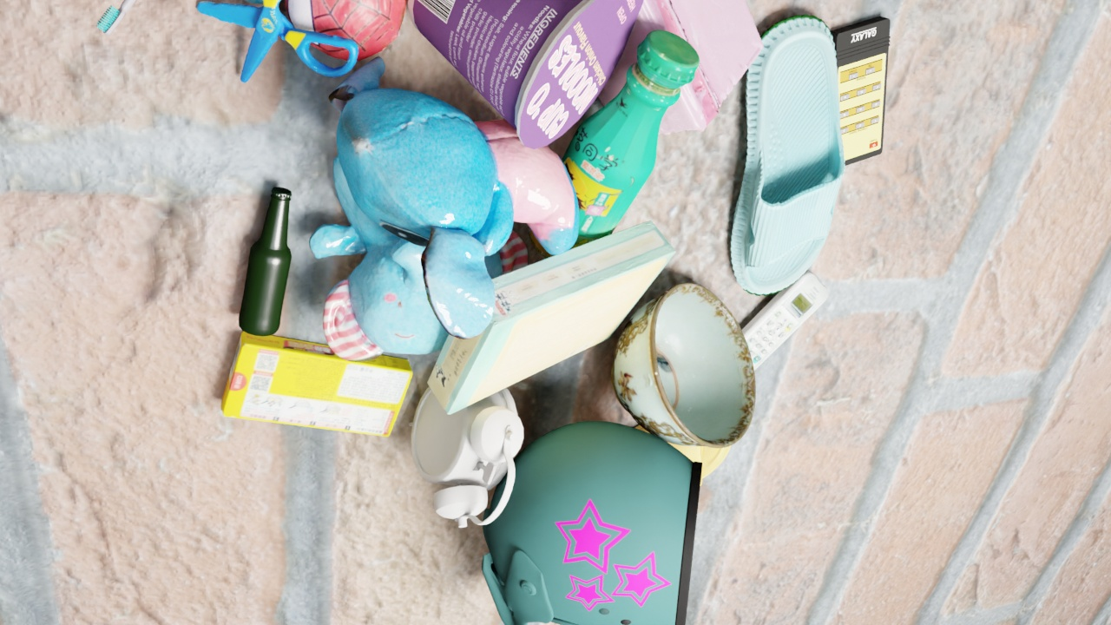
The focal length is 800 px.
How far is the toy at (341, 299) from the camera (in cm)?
64.1
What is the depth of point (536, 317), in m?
0.65
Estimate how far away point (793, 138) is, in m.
0.71
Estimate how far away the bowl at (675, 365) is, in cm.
78.4
